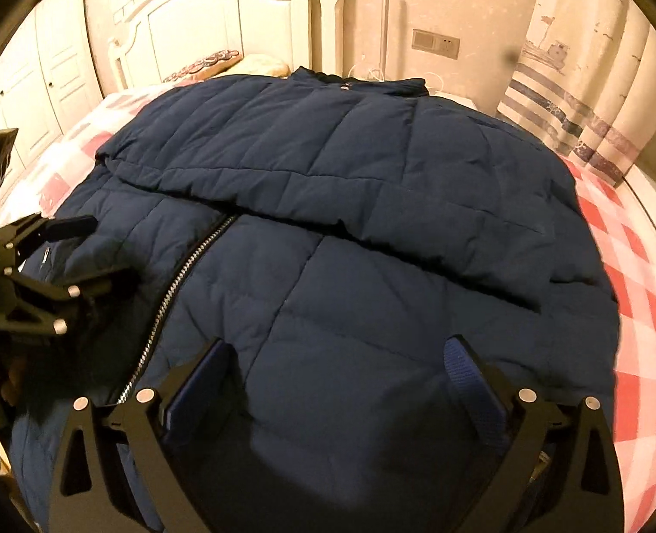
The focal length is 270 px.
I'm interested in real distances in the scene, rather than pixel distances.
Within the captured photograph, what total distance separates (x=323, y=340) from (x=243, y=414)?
0.162ft

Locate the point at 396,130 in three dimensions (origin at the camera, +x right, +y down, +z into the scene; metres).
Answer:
(0.041, -0.084, 0.144)

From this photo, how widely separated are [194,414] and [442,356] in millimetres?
106

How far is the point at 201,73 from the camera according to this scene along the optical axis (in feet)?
2.274

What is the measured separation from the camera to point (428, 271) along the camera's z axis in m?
0.136

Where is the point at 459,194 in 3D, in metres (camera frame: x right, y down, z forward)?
(0.069, -0.038, 0.125)

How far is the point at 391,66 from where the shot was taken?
828mm

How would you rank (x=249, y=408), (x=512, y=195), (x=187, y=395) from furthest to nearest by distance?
(x=512, y=195) → (x=249, y=408) → (x=187, y=395)

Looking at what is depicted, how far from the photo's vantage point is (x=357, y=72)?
884mm

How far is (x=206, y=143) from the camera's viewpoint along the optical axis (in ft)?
0.548

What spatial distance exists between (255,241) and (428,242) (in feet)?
0.312

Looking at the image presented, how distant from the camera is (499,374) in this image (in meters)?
0.074

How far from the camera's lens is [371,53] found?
0.802 m

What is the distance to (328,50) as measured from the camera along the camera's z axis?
0.809 metres

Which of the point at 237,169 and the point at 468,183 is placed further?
the point at 237,169

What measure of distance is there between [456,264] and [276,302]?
9.2 cm

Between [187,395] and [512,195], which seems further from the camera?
[512,195]

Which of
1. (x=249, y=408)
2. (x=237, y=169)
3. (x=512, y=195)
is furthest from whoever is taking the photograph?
(x=237, y=169)

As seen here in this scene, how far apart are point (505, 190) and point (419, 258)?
0.068 m

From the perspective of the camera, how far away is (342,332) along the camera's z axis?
11.9cm

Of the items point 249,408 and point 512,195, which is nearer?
point 249,408

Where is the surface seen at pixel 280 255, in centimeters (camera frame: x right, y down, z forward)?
(-2.6, -0.6, 14.5)

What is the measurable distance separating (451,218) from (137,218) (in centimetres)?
21.0
